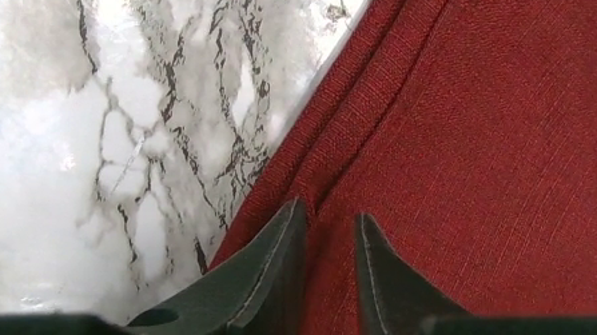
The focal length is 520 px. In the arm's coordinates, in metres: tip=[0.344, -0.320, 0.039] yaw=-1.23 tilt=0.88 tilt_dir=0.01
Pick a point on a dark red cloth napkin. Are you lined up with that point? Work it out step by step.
Dark red cloth napkin: pixel (545, 106)
Spot straight below the gripper: (316, 218)
Offset right in the image ≈ 0.089 m
Offset up in the image ≈ 0.035 m
Image right, in the arm's axes = (cos(yaw), sin(yaw)) = (cos(-1.23), sin(-1.23)) = (0.334, -0.942)
Image up, in the arm's axes = (-sin(yaw), cos(yaw)) = (0.942, 0.334)
Move = offset right * image right + offset up * image up = 0.089 * (0.334, -0.942) + 0.035 * (0.942, 0.334) = (0.063, -0.072) m
Goal = tip + move = (0.344, -0.320) + (0.063, -0.072) = (0.407, -0.392) m
Length of the move = sqrt(0.063^2 + (-0.072)^2) = 0.096 m
Lined up (within 0.02 m)? 0.096 >= 0.02, so no
